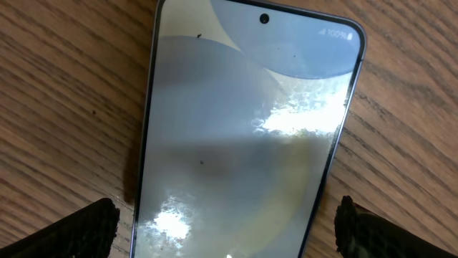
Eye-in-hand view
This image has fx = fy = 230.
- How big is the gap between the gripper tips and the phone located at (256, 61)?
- around 6.0 cm
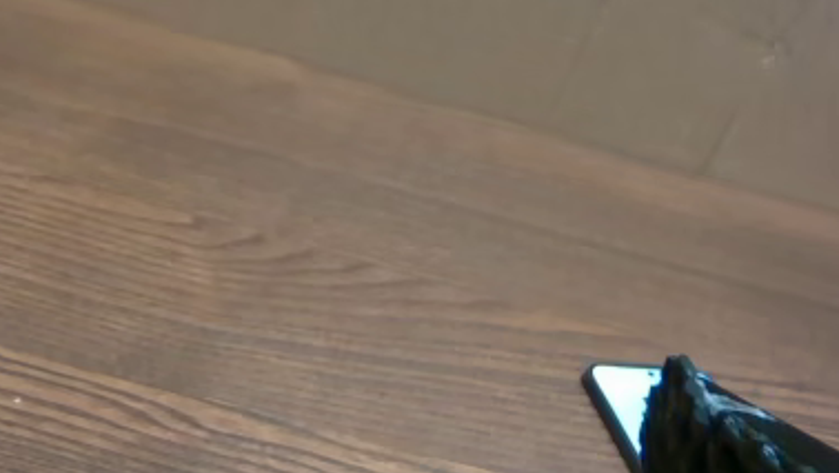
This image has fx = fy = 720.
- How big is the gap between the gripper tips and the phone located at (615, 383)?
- around 31.8 cm
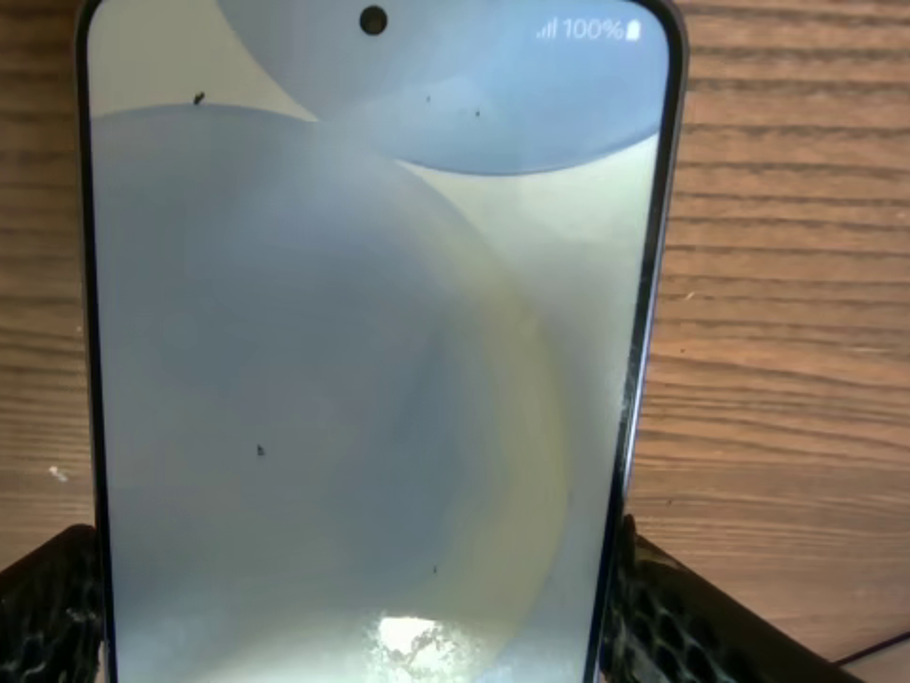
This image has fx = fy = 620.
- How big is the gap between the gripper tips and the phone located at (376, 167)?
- around 5.9 cm
